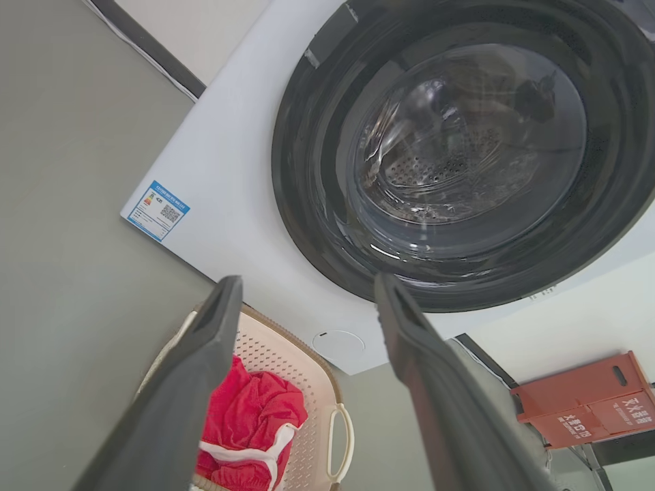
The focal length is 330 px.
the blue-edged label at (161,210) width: 6.7 centimeters
